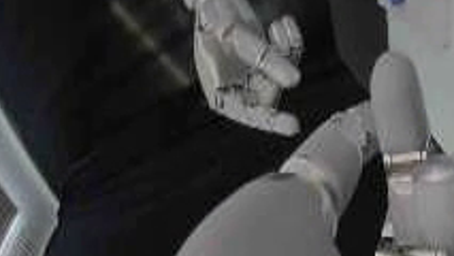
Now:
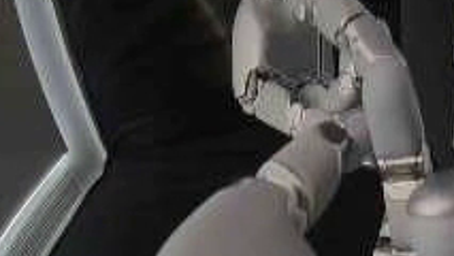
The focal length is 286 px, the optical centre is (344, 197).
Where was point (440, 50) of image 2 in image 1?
out of view
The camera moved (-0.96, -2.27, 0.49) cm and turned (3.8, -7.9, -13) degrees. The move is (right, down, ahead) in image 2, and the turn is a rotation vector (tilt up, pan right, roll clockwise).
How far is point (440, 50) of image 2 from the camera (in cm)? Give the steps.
In image 1: out of view, so can't triangulate
Depth by eye ≈ 46.8 cm
